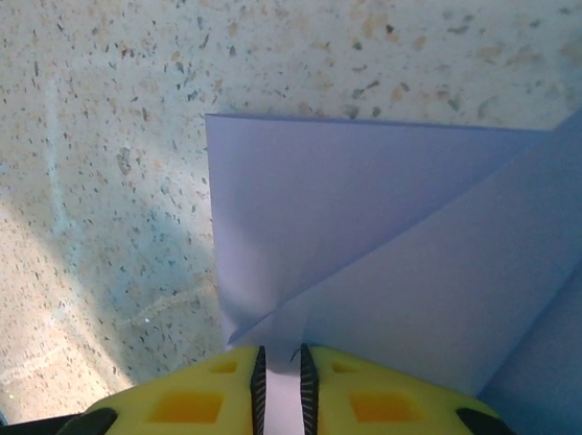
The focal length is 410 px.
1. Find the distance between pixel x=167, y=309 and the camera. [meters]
I'd estimate 0.132m.
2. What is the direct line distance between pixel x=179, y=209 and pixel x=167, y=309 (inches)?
roughly 1.4in
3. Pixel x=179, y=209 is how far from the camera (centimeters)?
11.6cm or so.
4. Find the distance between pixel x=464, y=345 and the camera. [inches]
Its depth is about 2.8in.
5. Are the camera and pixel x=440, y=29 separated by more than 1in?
yep
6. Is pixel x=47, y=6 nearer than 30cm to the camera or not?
yep
